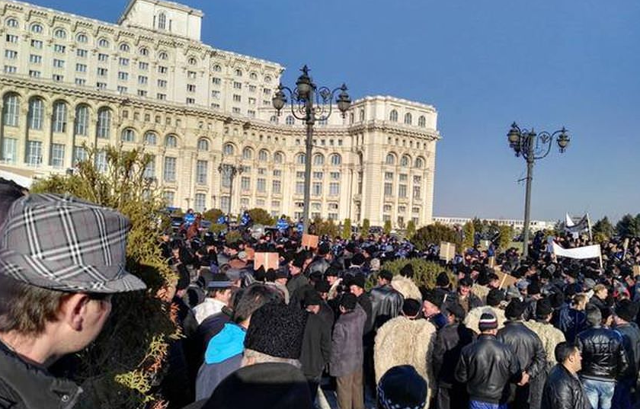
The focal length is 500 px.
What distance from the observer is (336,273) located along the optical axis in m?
9.14

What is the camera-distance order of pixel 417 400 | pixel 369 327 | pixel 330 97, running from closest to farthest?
1. pixel 417 400
2. pixel 369 327
3. pixel 330 97

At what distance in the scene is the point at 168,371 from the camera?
387 centimetres

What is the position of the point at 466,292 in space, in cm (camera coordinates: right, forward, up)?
(249, 852, -149)

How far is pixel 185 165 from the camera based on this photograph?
77665mm

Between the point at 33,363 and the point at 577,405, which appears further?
the point at 577,405

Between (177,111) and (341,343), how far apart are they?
75.2 meters

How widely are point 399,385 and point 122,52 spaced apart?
82815mm

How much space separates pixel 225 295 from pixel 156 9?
8350 cm

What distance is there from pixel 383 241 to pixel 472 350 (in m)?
22.4

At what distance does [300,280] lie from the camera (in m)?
8.93

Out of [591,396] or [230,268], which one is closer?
[591,396]

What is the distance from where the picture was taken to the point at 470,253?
1949 cm

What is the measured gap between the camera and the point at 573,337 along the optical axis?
732 cm

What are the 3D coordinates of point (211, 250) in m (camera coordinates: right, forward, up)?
(-2.56, 11.85, -1.08)

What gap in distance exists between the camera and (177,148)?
3058 inches

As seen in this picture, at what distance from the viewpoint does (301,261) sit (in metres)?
9.79

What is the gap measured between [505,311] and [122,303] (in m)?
4.76

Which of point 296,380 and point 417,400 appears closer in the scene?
point 296,380

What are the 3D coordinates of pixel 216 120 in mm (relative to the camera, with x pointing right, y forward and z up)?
(-16325, 79496, 13244)

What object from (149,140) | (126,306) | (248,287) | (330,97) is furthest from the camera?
(149,140)

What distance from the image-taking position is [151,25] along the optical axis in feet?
260

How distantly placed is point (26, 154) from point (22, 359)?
77.9 m
